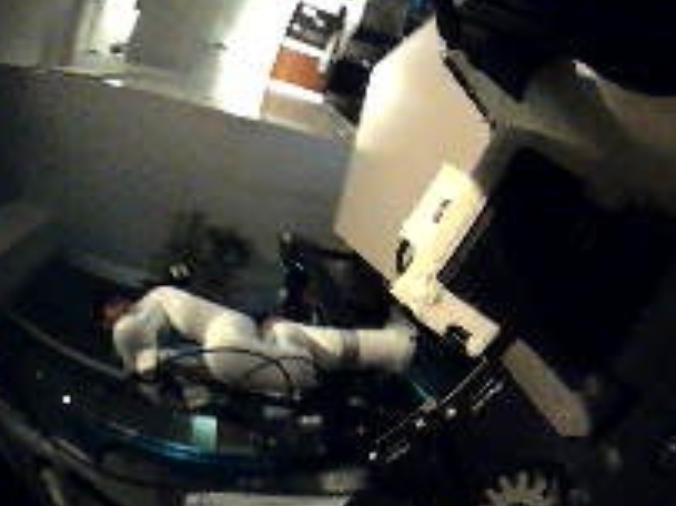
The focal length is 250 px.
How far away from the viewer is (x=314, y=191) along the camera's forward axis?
2.24 m

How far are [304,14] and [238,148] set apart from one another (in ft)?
12.49

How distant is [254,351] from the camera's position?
1.413 ft

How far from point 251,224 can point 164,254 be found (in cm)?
95.1

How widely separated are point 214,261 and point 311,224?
1.01 meters

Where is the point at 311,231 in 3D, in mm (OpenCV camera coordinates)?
(-258, -200, 2435)

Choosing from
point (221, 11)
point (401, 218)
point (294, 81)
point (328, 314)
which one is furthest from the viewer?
point (294, 81)

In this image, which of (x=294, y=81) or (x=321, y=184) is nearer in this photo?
(x=321, y=184)

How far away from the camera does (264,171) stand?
2.06 m

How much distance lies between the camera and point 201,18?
7.785 ft

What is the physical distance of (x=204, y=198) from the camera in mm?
2072

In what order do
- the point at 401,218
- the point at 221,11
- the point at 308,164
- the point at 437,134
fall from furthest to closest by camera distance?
the point at 221,11 > the point at 308,164 > the point at 401,218 > the point at 437,134

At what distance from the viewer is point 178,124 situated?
5.613 feet

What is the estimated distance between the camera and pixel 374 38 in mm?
1648

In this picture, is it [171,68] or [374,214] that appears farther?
[171,68]

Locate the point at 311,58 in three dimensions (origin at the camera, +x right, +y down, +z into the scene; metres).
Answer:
(-0.652, -3.643, 3.905)

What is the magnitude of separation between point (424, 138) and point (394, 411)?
0.70m

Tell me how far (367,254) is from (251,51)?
446.5 cm

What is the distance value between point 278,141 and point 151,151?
1.11 meters

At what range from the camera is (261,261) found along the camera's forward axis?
8.190ft

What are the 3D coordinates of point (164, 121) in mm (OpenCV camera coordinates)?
(-1464, -960, 1672)

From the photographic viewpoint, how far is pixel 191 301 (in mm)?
491

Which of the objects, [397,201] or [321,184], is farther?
[321,184]
